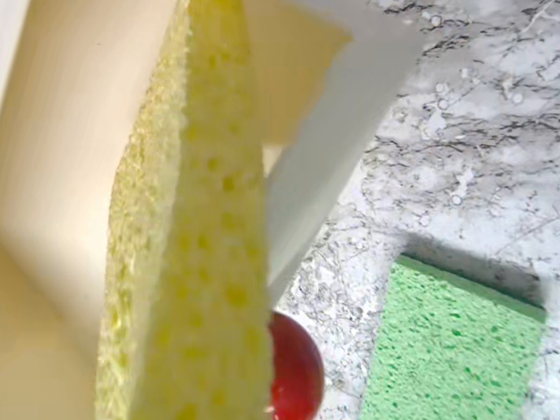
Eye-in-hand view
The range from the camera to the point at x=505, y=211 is twelve inches.
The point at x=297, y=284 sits fifteen inches from the camera.
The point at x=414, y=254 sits thirteen inches from the camera.
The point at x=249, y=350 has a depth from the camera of three inches.
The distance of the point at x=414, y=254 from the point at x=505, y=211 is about two inches.
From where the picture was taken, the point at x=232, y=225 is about three inches away.
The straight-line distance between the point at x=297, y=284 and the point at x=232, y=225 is twelve inches.
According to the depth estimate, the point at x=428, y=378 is thirteen inches from the camera.
